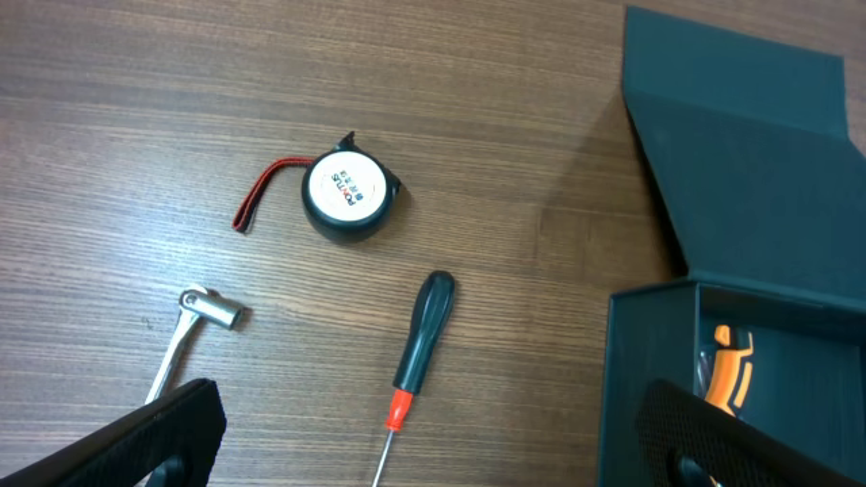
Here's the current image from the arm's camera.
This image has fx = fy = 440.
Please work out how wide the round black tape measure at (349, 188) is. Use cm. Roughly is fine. 5 cm
